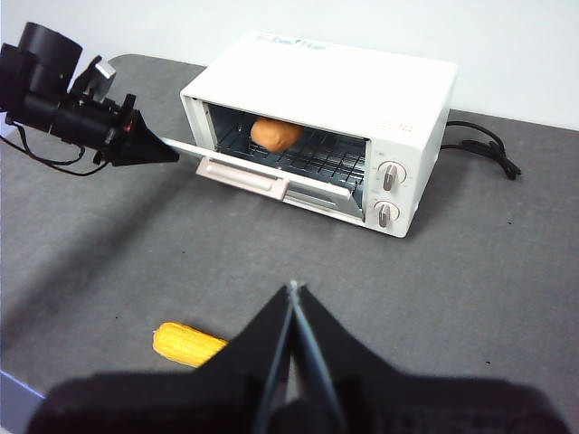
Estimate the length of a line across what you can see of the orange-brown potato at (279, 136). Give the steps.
Physical span ≈ 6.8 cm
Edges: (251, 130), (296, 140)
Apparent span = √((296 − 251)² + (140 − 130)²) = 46 px
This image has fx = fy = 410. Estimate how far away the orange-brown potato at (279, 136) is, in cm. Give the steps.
Distance = focal length × physical span / apparent span = 410 × 6.8 / 46 = 60.6 cm
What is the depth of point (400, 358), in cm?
52.7
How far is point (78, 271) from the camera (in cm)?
64.8
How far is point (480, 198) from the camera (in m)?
0.700
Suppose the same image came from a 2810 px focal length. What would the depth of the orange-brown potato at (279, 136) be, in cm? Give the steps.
Distance = focal length × physical span / apparent span = 2810 × 6.8 / 46 = 415.4 cm
